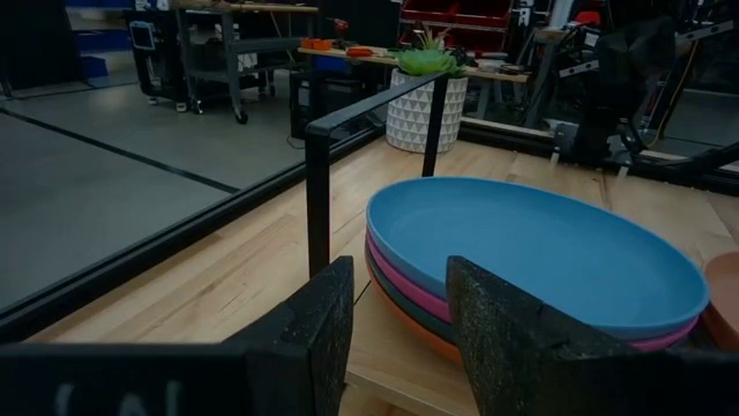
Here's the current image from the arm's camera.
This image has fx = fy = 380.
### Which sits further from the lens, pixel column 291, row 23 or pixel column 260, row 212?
pixel column 291, row 23

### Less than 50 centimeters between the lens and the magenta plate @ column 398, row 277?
yes

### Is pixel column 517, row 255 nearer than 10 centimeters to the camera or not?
no

